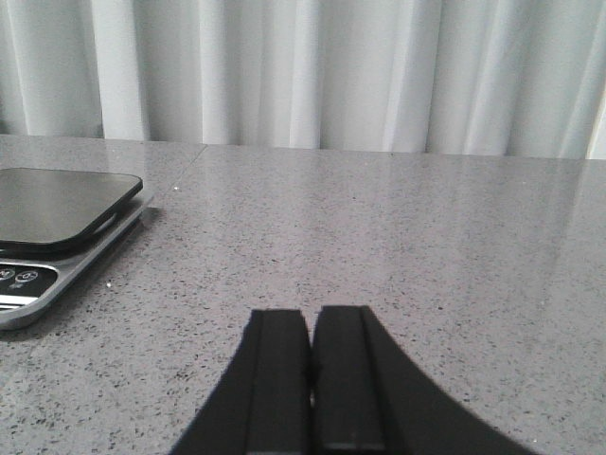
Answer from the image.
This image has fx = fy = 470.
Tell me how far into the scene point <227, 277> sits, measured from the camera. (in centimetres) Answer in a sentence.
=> Point <227, 277> sits about 33.6 cm away.
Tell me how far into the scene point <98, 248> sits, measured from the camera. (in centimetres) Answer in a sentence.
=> Point <98, 248> sits about 32.4 cm away.
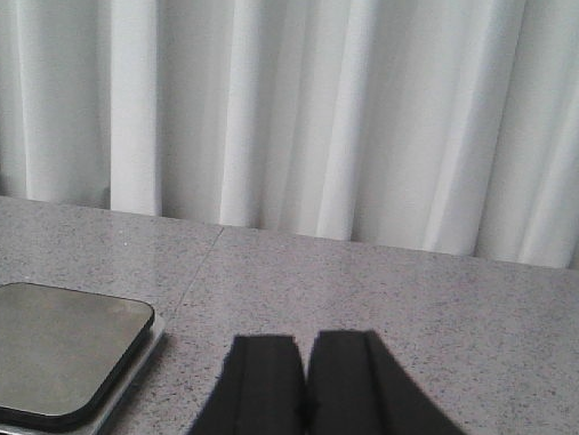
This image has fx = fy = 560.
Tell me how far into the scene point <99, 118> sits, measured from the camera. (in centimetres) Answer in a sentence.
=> Point <99, 118> sits about 75.2 cm away.
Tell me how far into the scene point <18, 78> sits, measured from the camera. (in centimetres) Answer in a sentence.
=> Point <18, 78> sits about 71.4 cm away.
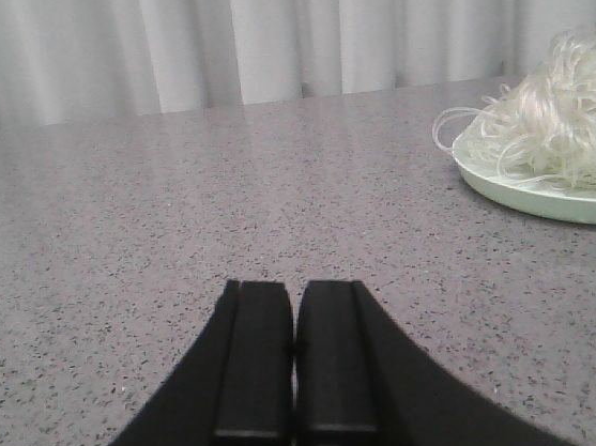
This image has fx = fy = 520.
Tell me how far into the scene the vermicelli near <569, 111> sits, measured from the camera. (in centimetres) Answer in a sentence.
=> The vermicelli near <569, 111> sits about 32.6 cm away.
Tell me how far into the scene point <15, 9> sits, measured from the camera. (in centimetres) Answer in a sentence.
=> Point <15, 9> sits about 66.1 cm away.
